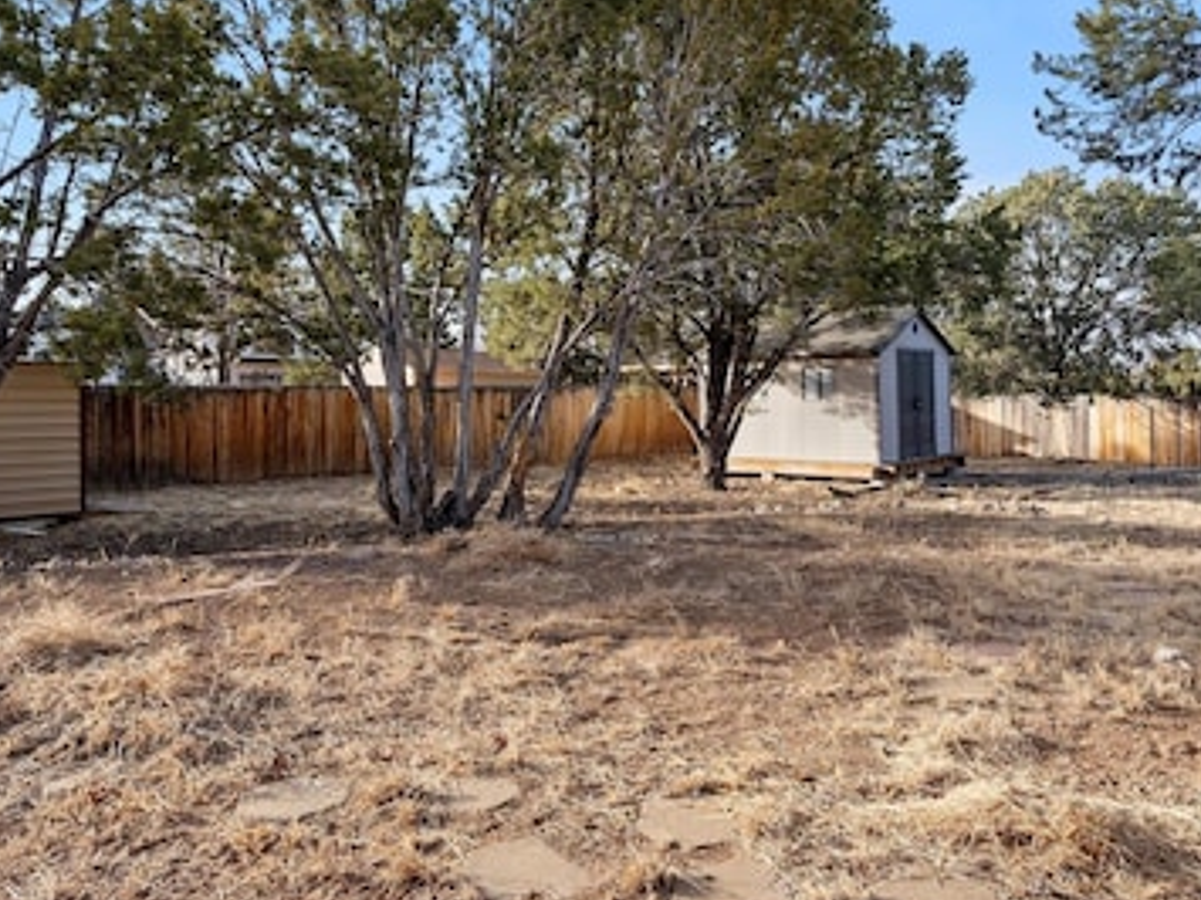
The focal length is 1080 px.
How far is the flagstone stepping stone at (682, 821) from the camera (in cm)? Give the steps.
Opposite edges: (636, 823), (738, 826)
Physical size: about 28.1 cm
Apparent size = sqrt((738 - 636)^2 + (826 - 823)^2) = 102 px
Distance from the camera = focal length * physical size / apparent size = 1080 * 28.1 / 102 = 297.5 cm
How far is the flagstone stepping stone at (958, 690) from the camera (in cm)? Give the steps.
Opposite edges: (910, 690), (999, 687)
Physical size: about 36.3 cm
Apparent size = sqrt((999 - 910)^2 + (690 - 687)^2) = 89 px
Distance from the camera = focal length * physical size / apparent size = 1080 * 36.3 / 89 = 440.5 cm
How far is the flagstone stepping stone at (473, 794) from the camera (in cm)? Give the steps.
Opposite edges: (437, 794), (519, 795)
Physical size: about 24.7 cm
Apparent size = sqrt((519 - 437)^2 + (795 - 794)^2) = 82 px
Distance from the camera = focal length * physical size / apparent size = 1080 * 24.7 / 82 = 325.3 cm
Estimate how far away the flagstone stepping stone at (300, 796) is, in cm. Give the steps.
Opposite edges: (235, 812), (350, 788)
Physical size: about 34.1 cm
Apparent size = sqrt((350 - 235)^2 + (812 - 788)^2) = 117 px
Distance from the camera = focal length * physical size / apparent size = 1080 * 34.1 / 117 = 314.8 cm
